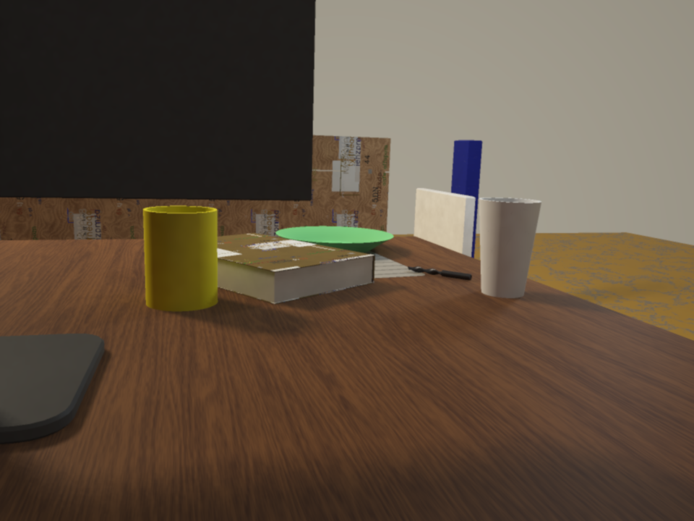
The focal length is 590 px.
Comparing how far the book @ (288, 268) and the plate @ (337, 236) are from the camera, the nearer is the book.
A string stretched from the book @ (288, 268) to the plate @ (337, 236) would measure 427 mm.
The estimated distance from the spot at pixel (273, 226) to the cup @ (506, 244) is 708 mm.
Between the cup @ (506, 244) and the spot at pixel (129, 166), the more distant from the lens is the cup @ (506, 244).
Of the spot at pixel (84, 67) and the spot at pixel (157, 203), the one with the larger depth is the spot at pixel (157, 203).
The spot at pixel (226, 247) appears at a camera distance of 759 mm.
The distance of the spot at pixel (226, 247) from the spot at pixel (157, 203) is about 522 mm.
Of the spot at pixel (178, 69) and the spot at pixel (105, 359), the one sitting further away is the spot at pixel (105, 359).
